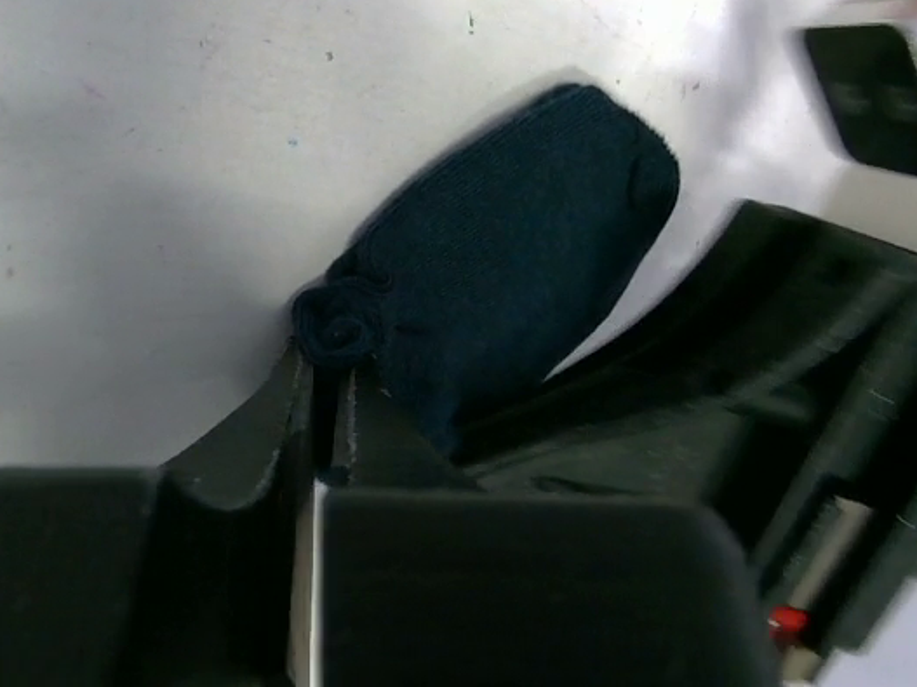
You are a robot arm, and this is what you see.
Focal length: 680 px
aligned with the navy fabric sock seen at (x=510, y=247) within 2 cm? (yes/no)
no
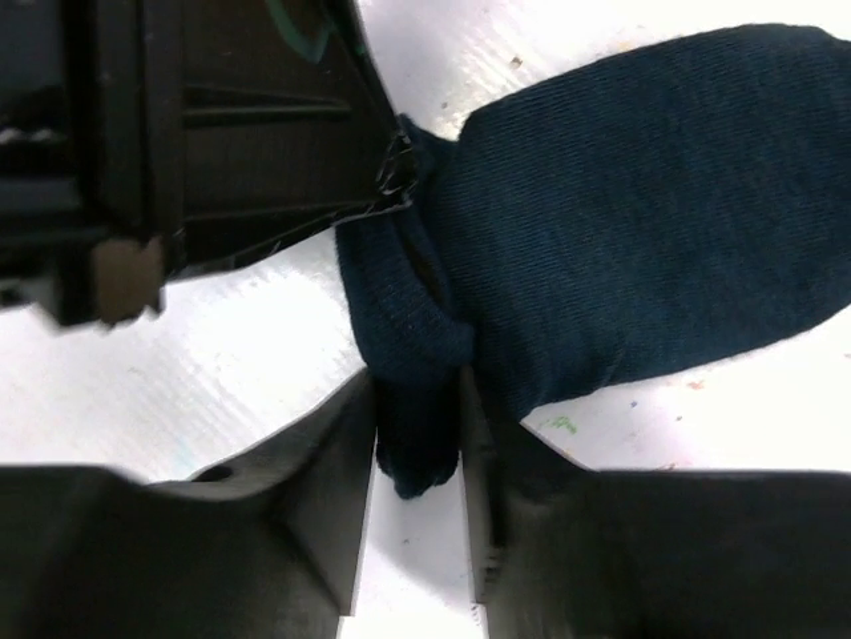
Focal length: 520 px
aligned with the navy fabric sock seen at (x=636, y=218) within 4 cm? (yes/no)
no
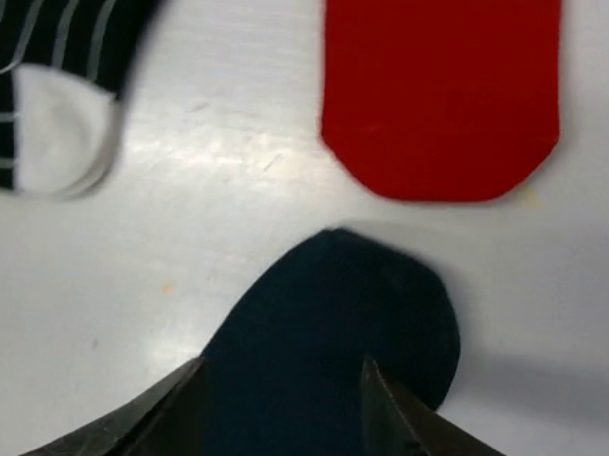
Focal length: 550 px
aligned with the sock seen at (x=440, y=108) within 3.2 cm? (yes/no)
no
